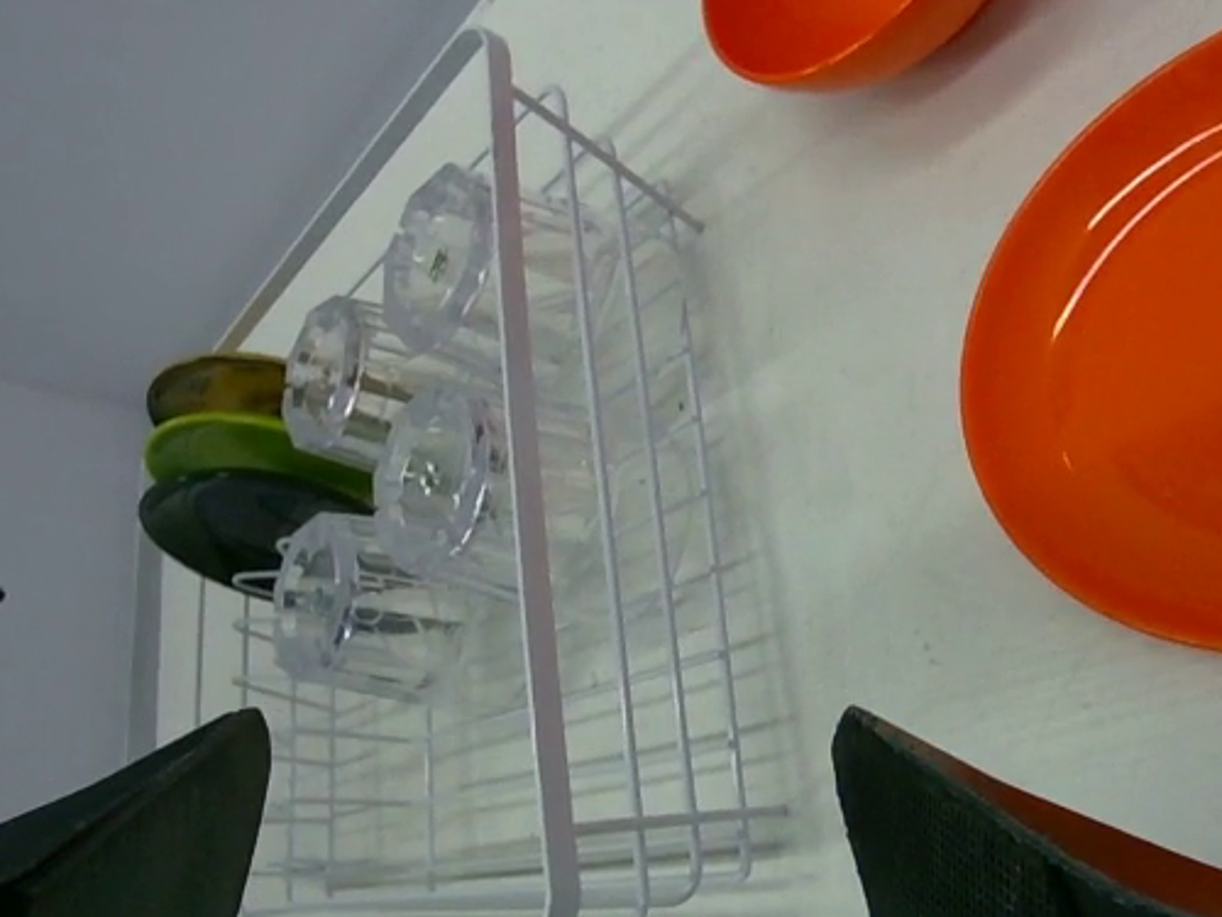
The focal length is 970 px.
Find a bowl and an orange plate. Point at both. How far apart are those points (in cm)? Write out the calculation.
Bowl: pixel (819, 28), depth ≈ 31.7 cm
Orange plate: pixel (1140, 346), depth ≈ 24.7 cm
Difference in the image plane ≈ 13.8 cm
Depth difference = 31.7 − 24.7 = 7.0 cm
Straight-line distance = √(difference in the image plane² + depth difference²) = √(13.8² + 7.0²) = 15.5 cm
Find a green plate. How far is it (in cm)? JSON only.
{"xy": [189, 443], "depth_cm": 46.8}
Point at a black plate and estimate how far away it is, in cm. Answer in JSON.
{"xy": [218, 522], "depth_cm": 48.9}
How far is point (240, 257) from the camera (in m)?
0.840
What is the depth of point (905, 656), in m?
0.295
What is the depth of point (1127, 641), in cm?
24.4
